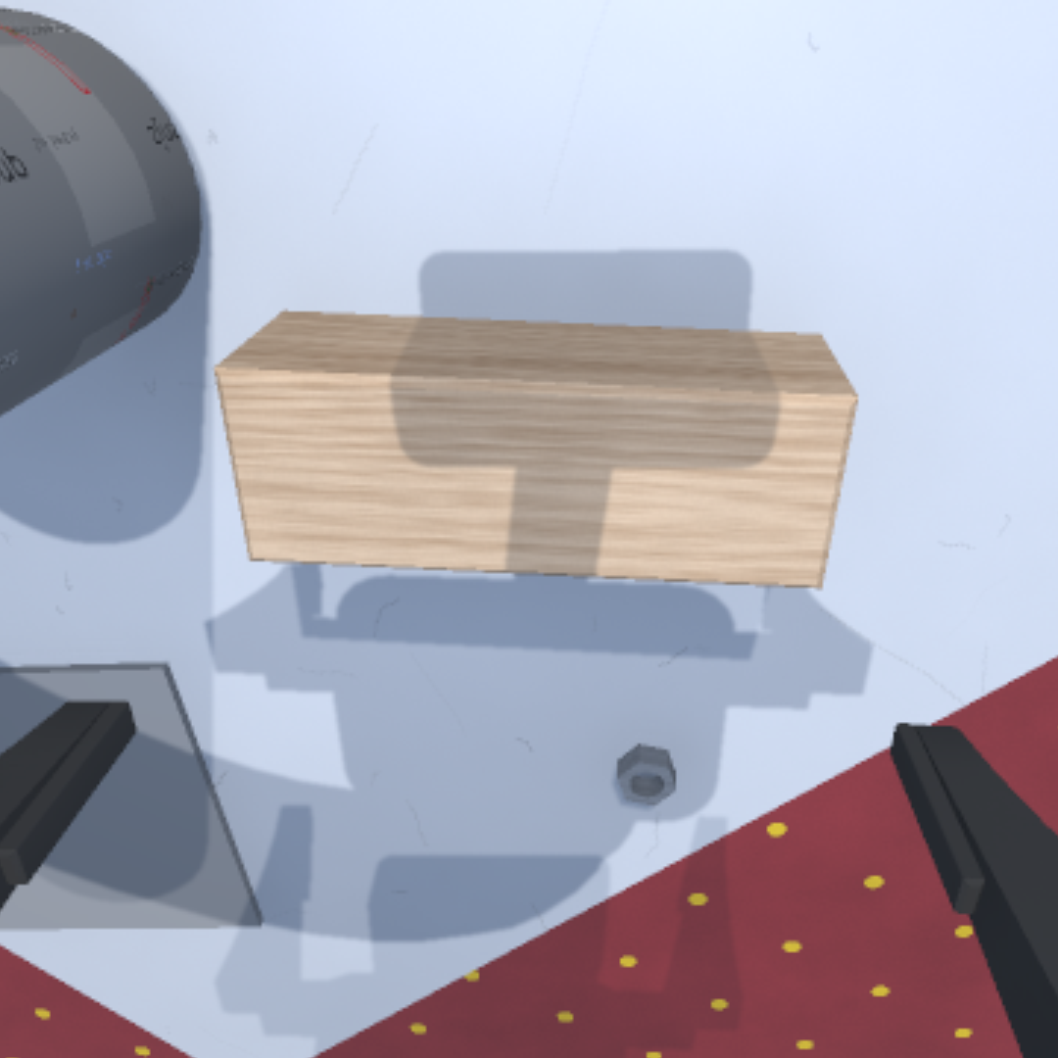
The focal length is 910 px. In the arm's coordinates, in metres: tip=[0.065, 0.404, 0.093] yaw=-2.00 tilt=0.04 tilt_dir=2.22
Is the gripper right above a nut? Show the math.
Nut: pixel (650, 786)
Spot straight below the gripper: (545, 536)
Gap right in the picture ≈ 0.023 m
Gap up in the picture ≈ -0.087 m
Picture right, in the arm's axes = (cos(yaw), sin(yaw)) = (cos(-2.00), sin(-2.00)) = (-0.416, -0.909)
Picture up, in the arm's axes = (-sin(yaw), cos(yaw)) = (0.909, -0.416)
Move = gap right * picture right + gap up * picture up = 0.023 * (-0.416, -0.909) + (-0.087) * (0.909, -0.416) = (-0.089, 0.015) m
New position = tip + move = (0.065, 0.404) + (-0.089, 0.015) = (-0.024, 0.419) m
Distance to move = sqrt((-0.089)^2 + 0.015^2) = 0.090 m
Lined up (within 0.02 m)? 0.090 >= 0.02, so no
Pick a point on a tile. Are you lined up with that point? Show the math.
Tile: pixel (127, 830)
Spot straight below the gripper: (545, 536)
Gap right in the picture ≈ -0.114 m
Gap up in the picture ≈ -0.112 m
Picture right, in the arm's axes = (cos(yaw), sin(yaw)) = (cos(-2.00), sin(-2.00)) = (-0.416, -0.909)
Picture up, in the arm's axes = (-sin(yaw), cos(yaw)) = (0.909, -0.416)
Move = gap right * picture right + gap up * picture up = -0.114 * (-0.416, -0.909) + (-0.112) * (0.909, -0.416) = (-0.054, 0.150) m
New position = tip + move = (0.065, 0.404) + (-0.054, 0.150) = (0.011, 0.554) m
Distance to move = sqrt((-0.054)^2 + 0.150^2) = 0.159 m
Lined up (within 0.02 m)? 0.159 >= 0.02, so no
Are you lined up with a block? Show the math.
Block: pixel (539, 448)
Spot straight below the gripper: (545, 536)
Gap right in the picture ≈ -0.001 m
Gap up in the picture ≈ 0.016 m
Picture right, in the arm's axes = (cos(yaw), sin(yaw)) = (cos(-2.00), sin(-2.00)) = (-0.416, -0.909)
Picture up, in the arm's axes = (-sin(yaw), cos(yaw)) = (0.909, -0.416)
Move = gap right * picture right + gap up * picture up = -0.001 * (-0.416, -0.909) + 0.016 * (0.909, -0.416) = (0.015, -0.006) m
New position = tip + move = (0.065, 0.404) + (0.015, -0.006) = (0.080, 0.398) m
Distance to move = sqrt(0.015^2 + (-0.006)^2) = 0.016 m
Lined up (within 0.02 m)? 0.016 < 0.02, so yes
